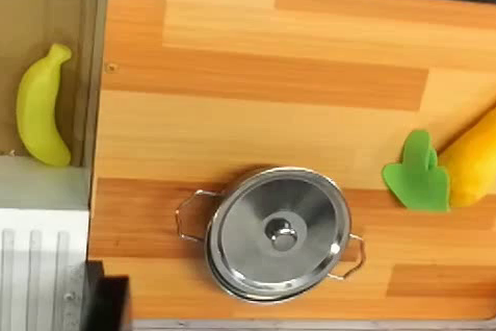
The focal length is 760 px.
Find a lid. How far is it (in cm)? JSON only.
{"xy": [279, 229], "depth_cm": 54.2}
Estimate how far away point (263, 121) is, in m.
0.525
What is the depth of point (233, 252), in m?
0.540
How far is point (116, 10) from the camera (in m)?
0.477
